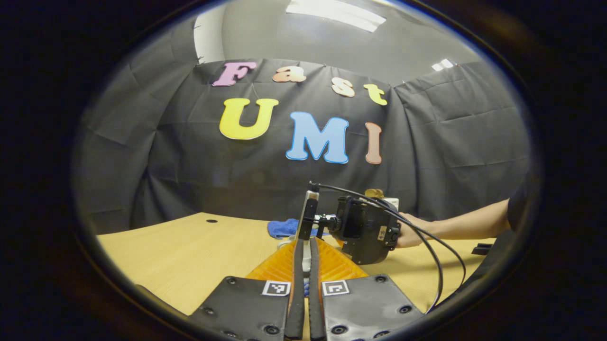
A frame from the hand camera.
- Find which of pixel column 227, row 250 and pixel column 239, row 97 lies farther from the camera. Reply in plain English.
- Pixel column 239, row 97 is farther.
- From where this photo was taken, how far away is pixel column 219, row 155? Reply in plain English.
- 778 mm.
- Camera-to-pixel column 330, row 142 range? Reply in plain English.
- 919 mm, roughly.
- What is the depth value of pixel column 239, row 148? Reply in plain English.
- 807 mm, roughly.
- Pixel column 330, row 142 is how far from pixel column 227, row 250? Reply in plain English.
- That's roughly 831 mm.
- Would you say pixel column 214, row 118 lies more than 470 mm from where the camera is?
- Yes
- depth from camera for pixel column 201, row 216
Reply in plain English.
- I'd say 676 mm.
